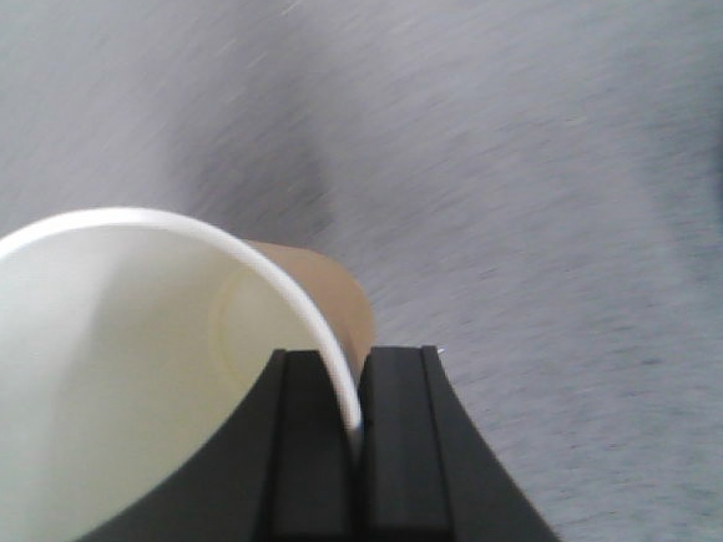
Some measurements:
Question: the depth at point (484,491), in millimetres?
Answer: 77 millimetres

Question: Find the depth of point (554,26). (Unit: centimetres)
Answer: 39.2 centimetres

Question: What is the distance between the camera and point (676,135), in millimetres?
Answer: 362 millimetres

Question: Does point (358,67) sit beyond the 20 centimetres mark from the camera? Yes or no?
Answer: yes

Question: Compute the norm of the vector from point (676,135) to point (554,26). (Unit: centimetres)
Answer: 10.3 centimetres

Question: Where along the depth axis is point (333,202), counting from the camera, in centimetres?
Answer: 38.4 centimetres

